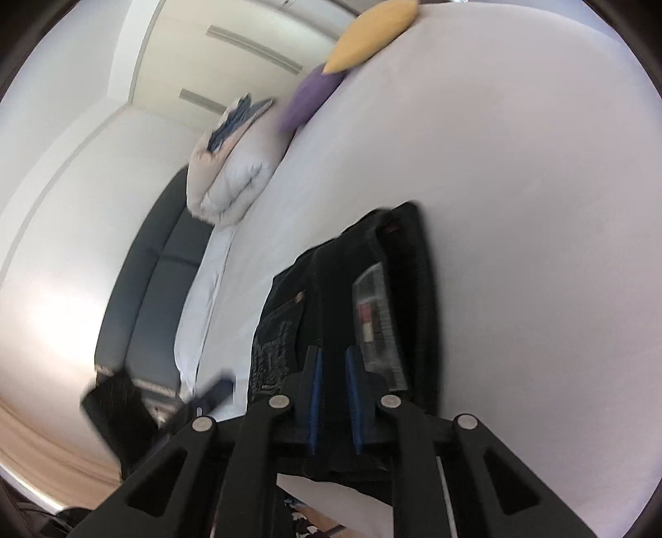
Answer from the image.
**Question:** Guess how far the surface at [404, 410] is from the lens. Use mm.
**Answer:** 71 millimeters.

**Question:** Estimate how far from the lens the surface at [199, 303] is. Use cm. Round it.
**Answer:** 131 centimeters.

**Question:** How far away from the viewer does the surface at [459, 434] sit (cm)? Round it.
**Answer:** 6 centimeters.

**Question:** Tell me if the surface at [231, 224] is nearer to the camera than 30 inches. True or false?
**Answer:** False.

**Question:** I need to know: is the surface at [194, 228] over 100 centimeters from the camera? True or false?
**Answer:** True.

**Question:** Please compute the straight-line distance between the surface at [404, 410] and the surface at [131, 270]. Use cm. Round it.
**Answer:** 207 centimeters.

